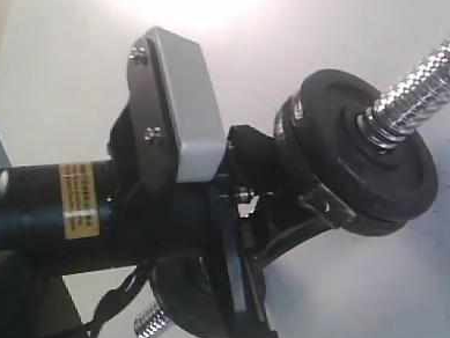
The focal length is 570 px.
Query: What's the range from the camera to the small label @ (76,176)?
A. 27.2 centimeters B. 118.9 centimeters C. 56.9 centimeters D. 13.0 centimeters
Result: A
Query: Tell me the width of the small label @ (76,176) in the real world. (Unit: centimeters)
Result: 1.5 centimeters.
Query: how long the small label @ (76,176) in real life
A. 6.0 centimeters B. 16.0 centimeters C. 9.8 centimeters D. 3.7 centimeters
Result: D
